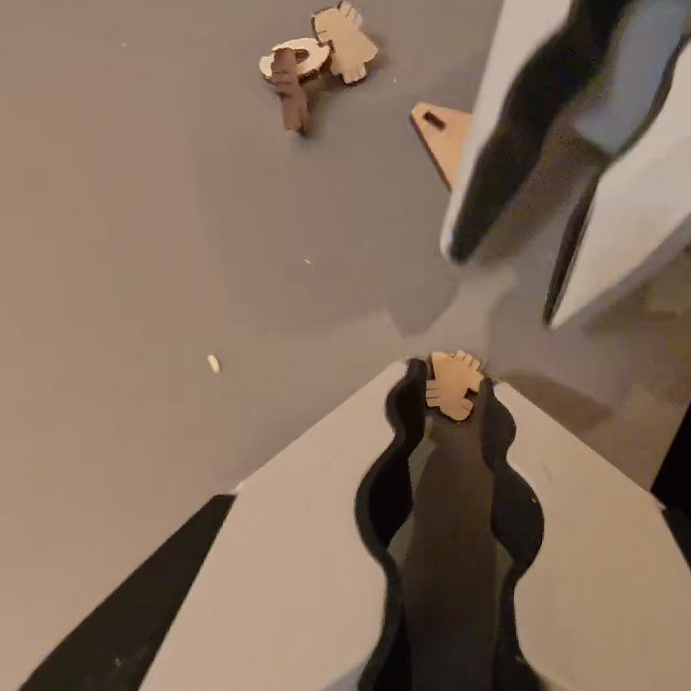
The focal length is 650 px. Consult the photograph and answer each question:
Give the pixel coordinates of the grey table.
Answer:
[26,171]

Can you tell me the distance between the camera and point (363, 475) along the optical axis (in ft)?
0.32

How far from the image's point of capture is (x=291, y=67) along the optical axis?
0.17 m

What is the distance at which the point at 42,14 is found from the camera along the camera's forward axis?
0.583 ft

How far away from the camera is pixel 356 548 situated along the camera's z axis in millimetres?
85

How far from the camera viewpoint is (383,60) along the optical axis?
18.8 centimetres

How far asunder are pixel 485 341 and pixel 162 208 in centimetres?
8.0

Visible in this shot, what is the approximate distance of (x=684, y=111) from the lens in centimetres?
10.7

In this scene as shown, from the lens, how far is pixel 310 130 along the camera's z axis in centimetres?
17.6

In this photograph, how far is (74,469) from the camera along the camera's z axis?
0.14 metres

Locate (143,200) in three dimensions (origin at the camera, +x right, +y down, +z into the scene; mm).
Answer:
(-42, -30, 163)

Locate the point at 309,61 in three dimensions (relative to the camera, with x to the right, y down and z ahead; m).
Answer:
(-0.005, -0.065, 0.171)
